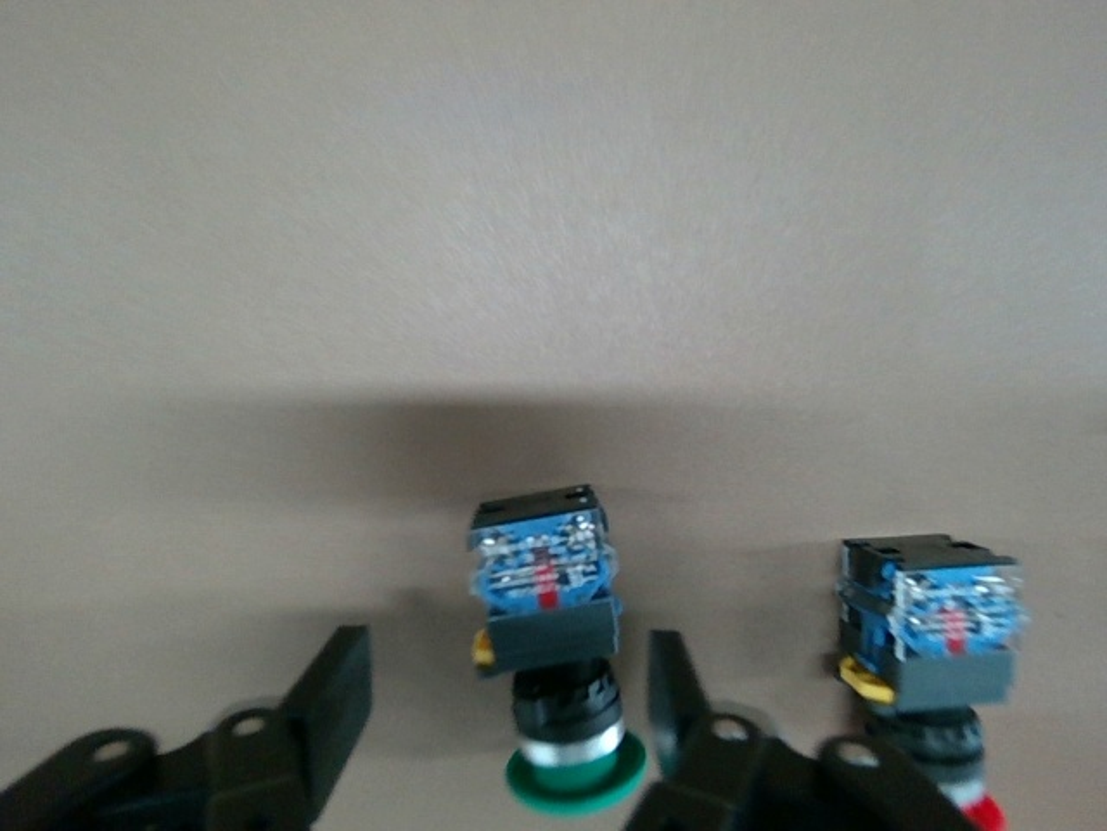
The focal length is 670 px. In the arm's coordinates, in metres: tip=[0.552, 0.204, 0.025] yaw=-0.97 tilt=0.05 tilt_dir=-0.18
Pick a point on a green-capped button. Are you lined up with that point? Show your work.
Green-capped button: at (554, 665)
Where the gripper would land: (514, 652)
Gap right in the image ≈ 0.010 m
Gap up in the image ≈ -0.006 m
Image right, in the arm's axes = (cos(yaw), sin(yaw)) = (cos(-0.97), sin(-0.97)) = (0.565, -0.825)
Image up, in the arm's axes = (-sin(yaw), cos(yaw)) = (0.825, 0.565)
Move = gap right · image right + gap up · image up = 0.010 · (0.565, -0.825) + (-0.006) · (0.825, 0.565) = (0.001, -0.012) m
New position = tip + move = (0.552, 0.204) + (0.001, -0.012) = (0.553, 0.192) m
Length of the move = √(0.001² + (-0.012)²) = 0.012 m
Lined up (within 0.02 m)? 0.012 < 0.02, so yes
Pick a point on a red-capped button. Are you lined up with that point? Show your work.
Red-capped button: at (927, 639)
Where the gripper would land: (514, 652)
Gap right in the image ≈ 0.107 m
Gap up in the image ≈ 0.001 m
Image right, in the arm's axes = (cos(yaw), sin(yaw)) = (cos(-0.97), sin(-0.97)) = (0.565, -0.825)
Image up, in the arm's axes = (-sin(yaw), cos(yaw)) = (0.825, 0.565)
Move = gap right · image right + gap up · image up = 0.107 · (0.565, -0.825) + 0.001 · (0.825, 0.565) = (0.061, -0.088) m
New position = tip + move = (0.552, 0.204) + (0.061, -0.088) = (0.613, 0.116) m
Length of the move = √(0.061² + (-0.088)²) = 0.107 m
Lined up (within 0.02 m)? 0.107 ≥ 0.02, so no
